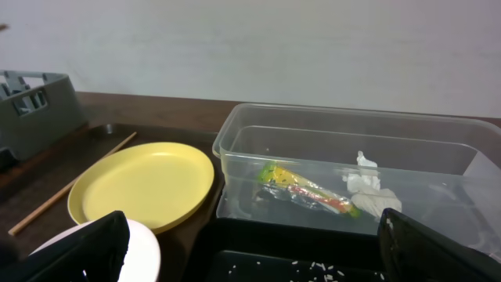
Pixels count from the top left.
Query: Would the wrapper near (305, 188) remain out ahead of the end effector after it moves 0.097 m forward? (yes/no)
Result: Yes.
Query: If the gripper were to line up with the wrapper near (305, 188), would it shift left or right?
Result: Easy: right.
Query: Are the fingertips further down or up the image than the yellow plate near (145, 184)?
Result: In the image, the fingertips appear further down.
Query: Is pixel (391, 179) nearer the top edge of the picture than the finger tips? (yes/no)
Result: Yes.
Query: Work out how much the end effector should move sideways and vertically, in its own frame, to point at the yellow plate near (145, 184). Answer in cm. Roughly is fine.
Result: Move the gripper 15 cm to the left and 14 cm down.
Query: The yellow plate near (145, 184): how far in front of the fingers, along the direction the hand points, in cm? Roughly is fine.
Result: 23 cm from the fingertips.
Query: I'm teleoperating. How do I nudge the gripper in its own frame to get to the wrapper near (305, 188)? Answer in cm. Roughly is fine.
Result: In the end effector's own frame, reaching the wrapper near (305, 188) takes a move of 6 cm to the right, 9 cm down and 16 cm forward.
